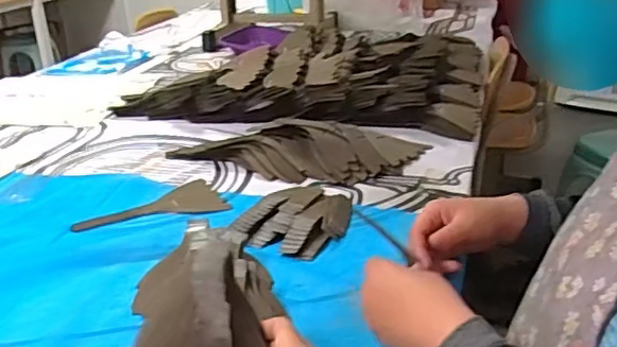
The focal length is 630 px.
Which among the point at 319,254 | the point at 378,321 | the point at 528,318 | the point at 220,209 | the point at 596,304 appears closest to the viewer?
the point at 596,304

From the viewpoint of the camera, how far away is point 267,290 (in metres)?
0.65

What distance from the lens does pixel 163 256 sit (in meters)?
0.75

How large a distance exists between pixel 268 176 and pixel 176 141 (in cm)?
22.7

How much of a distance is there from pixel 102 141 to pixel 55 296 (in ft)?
1.57

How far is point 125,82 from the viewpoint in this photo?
4.820 feet

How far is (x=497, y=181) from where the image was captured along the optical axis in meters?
2.13

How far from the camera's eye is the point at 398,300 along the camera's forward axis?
0.53 m

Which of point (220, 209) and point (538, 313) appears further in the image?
point (220, 209)

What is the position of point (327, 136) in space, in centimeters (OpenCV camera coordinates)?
(2.7, -5.5, 95.3)

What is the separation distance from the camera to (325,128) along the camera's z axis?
3.183 ft

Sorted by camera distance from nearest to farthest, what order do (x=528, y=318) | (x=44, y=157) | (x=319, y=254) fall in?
(x=528, y=318)
(x=319, y=254)
(x=44, y=157)

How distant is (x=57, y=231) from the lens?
0.82 meters

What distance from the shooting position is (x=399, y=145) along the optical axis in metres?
1.01

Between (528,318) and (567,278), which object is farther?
(528,318)

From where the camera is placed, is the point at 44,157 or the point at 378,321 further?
the point at 44,157

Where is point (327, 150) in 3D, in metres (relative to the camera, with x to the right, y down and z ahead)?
(0.027, -0.034, 0.942)

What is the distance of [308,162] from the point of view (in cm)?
95.2

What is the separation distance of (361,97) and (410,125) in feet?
0.34

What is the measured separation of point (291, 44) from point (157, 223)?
2.483 feet

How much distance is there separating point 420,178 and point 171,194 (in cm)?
36.1

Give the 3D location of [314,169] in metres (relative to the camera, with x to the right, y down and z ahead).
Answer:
(0.008, -0.006, 0.946)

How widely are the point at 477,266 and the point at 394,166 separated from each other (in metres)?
0.30
